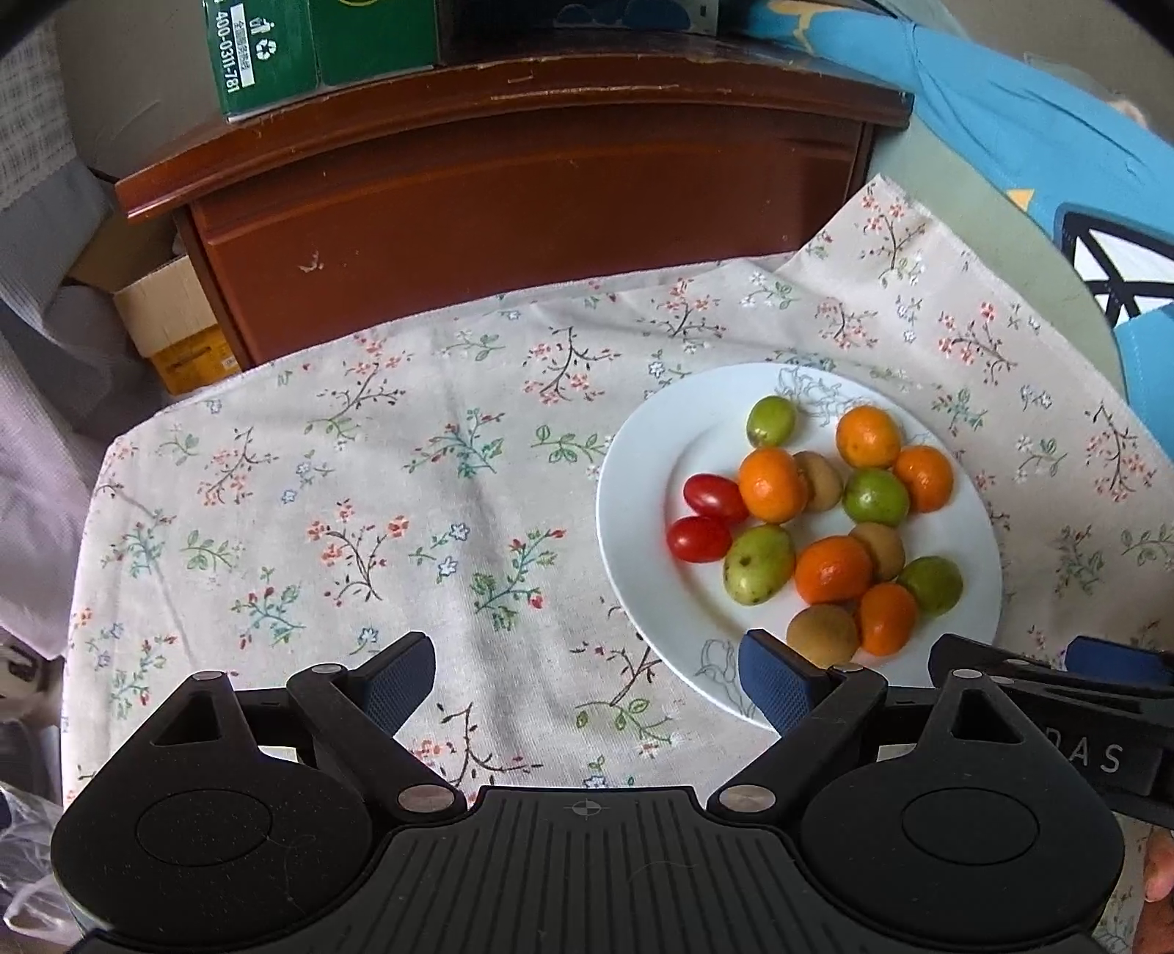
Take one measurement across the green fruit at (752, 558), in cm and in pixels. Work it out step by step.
Physical size ~ 2.6 cm
Edge pixels: (734, 540), (781, 587)
Size in the image = sqrt((781 - 734)**2 + (587 - 540)**2) = 66 px
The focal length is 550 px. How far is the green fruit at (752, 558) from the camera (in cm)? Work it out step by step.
Distance = focal length * physical size / size in the image = 550 * 2.6 / 66 = 21.7 cm
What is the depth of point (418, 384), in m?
0.30
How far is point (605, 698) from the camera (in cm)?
20.2
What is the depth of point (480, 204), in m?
0.27
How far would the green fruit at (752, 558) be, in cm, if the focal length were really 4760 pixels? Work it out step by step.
Distance = focal length * physical size / size in the image = 4760 * 2.6 / 66 = 187.5 cm
